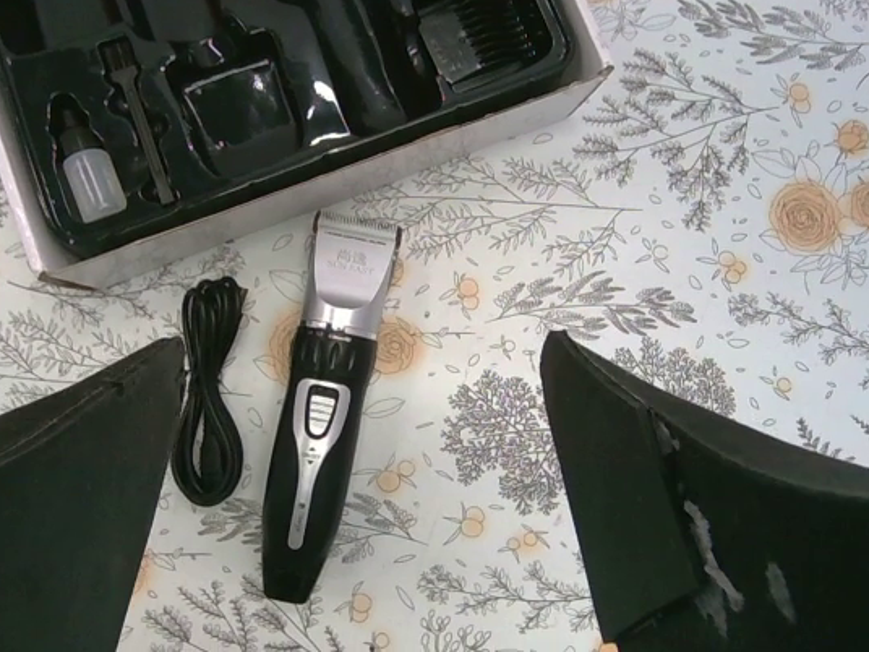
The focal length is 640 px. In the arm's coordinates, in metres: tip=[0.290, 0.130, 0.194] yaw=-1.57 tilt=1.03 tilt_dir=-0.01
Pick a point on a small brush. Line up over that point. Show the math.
Small brush: at (117, 52)
Where the gripper would land: (360, 362)
Gap right in the image ~ -0.113 m
Gap up in the image ~ 0.140 m
Image right, in the arm's axes = (cos(yaw), sin(yaw)) = (cos(-1.57), sin(-1.57)) = (0.001, -1.000)
Image up, in the arm's axes = (-sin(yaw), cos(yaw)) = (1.000, 0.001)
Move = gap right * image right + gap up * image up = -0.113 * (0.001, -1.000) + 0.140 * (1.000, 0.001) = (0.140, 0.113) m
Target = tip + move = (0.290, 0.130) + (0.140, 0.113) = (0.430, 0.243) m
Distance to move = sqrt(0.140**2 + 0.113**2) = 0.180 m
Lined up before the move (within 0.02 m)? 0.180 >= 0.02, so no
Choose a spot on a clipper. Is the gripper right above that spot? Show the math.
Clipper: at (355, 250)
Where the gripper would land: (360, 362)
Gap right in the image ~ -0.002 m
Gap up in the image ~ 0.053 m
Image right, in the arm's axes = (cos(yaw), sin(yaw)) = (cos(-1.57), sin(-1.57)) = (0.001, -1.000)
Image up, in the arm's axes = (-sin(yaw), cos(yaw)) = (1.000, 0.001)
Move = gap right * image right + gap up * image up = -0.002 * (0.001, -1.000) + 0.053 * (1.000, 0.001) = (0.053, 0.002) m
Target = tip + move = (0.290, 0.130) + (0.053, 0.002) = (0.343, 0.132) m
Distance to move = sqrt(0.053**2 + 0.002**2) = 0.053 m
Lined up (within 0.02 m)? 0.053 >= 0.02, so no
